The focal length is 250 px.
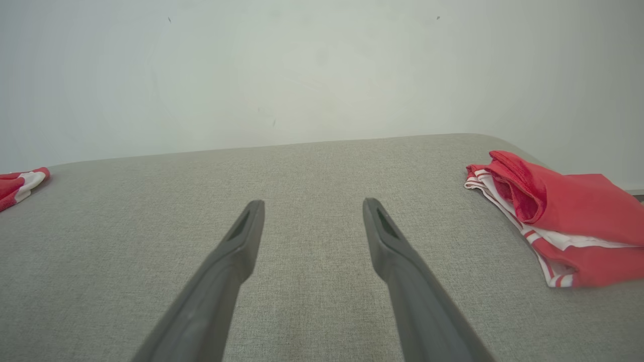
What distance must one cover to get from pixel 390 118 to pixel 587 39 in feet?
1.49

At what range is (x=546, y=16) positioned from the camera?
1.601 feet

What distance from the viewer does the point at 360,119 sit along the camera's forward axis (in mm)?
615

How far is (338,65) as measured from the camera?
554 mm

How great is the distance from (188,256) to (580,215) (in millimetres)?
376

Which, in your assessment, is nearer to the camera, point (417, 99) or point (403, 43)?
point (403, 43)

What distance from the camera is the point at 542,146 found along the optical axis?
0.64 metres

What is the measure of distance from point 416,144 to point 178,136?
0.59m

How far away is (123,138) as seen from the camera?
64.8 cm

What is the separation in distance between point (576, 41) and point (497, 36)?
0.18m

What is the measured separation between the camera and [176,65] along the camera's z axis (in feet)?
1.83

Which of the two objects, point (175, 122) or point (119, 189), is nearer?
point (119, 189)

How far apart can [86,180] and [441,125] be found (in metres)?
0.74

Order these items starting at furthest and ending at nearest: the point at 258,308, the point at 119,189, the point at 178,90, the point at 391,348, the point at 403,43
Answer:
the point at 178,90
the point at 403,43
the point at 119,189
the point at 258,308
the point at 391,348

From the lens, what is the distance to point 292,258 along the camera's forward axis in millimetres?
237

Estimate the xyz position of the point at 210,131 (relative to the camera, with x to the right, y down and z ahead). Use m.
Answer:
(-0.294, -0.179, 0.638)

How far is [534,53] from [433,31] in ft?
0.77

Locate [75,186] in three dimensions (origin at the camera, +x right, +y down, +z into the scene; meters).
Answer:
(-0.399, -0.022, 0.381)

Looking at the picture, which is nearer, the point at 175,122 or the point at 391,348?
the point at 391,348

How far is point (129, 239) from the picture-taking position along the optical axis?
271 millimetres

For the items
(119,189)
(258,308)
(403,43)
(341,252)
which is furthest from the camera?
(403,43)

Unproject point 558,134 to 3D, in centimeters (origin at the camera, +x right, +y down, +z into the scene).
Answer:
(61.4, -17.0, 62.2)

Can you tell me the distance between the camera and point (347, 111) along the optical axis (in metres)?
0.61
